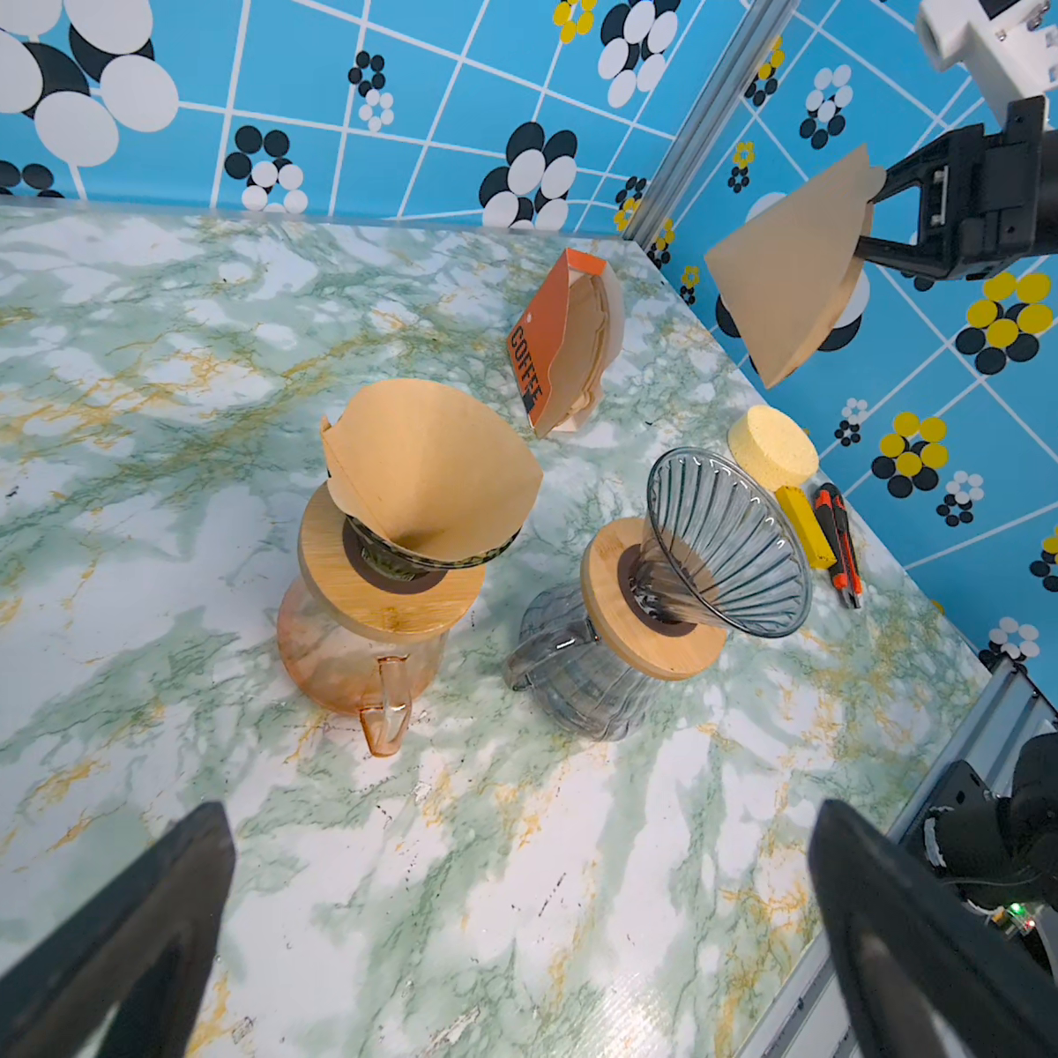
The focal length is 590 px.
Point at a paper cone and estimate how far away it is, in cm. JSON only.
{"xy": [431, 465], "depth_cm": 31.1}
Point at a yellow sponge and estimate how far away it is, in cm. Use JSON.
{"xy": [772, 450], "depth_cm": 66.5}
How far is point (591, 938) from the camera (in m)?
0.341
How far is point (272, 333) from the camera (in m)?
0.499
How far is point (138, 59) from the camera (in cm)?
47.3
